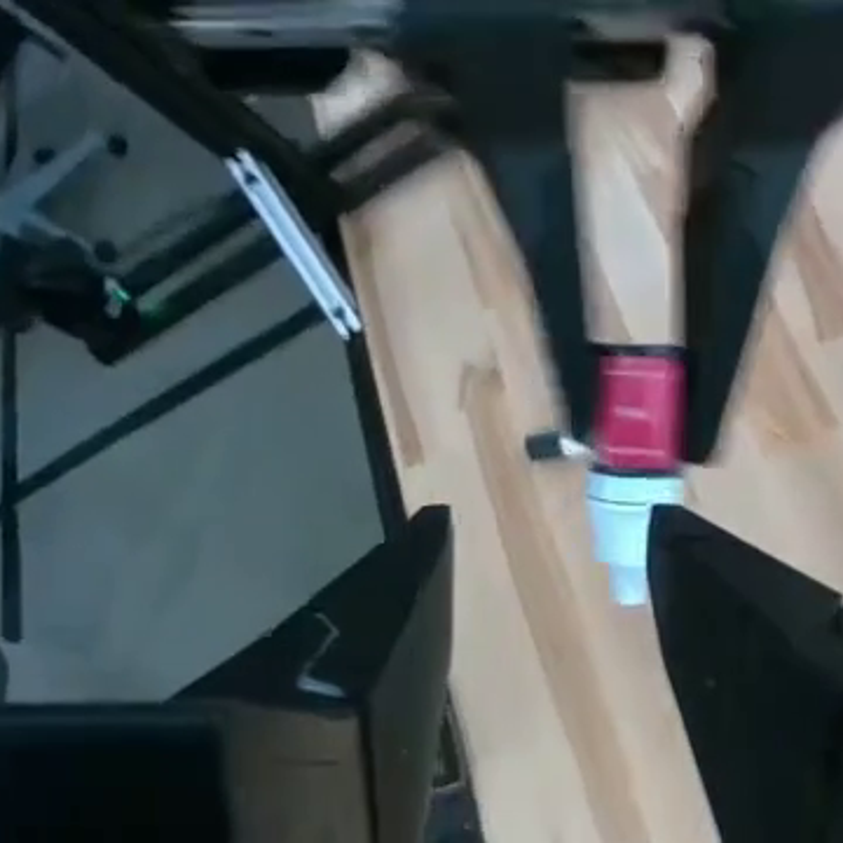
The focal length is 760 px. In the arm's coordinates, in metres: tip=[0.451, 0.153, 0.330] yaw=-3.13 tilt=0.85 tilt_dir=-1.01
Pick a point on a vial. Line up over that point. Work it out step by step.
Vial: at (638, 422)
Going straight down, the gripper lands at: (632, 567)
Gap right in the picture ≈ 0.006 m
Gap up in the picture ≈ 0.023 m
Picture right, in the arm's axes = (cos(yaw), sin(yaw)) = (cos(-3.13), sin(-3.13)) = (-1.000, -0.012)
Picture up, in the arm's axes = (-sin(yaw), cos(yaw)) = (0.012, -1.000)
Move = gap right × picture right + gap up × picture up = 0.006 × (-1.000, -0.012) + 0.023 × (0.012, -1.000) = (-0.006, -0.023) m
Goal = tip + move = (0.451, 0.153) + (-0.006, -0.023) = (0.445, 0.130) m
Length of the move = √((-0.006)² + (-0.023)²) = 0.024 m
Lined up to begin with (within 0.02 m)? 0.024 ≥ 0.02, so no
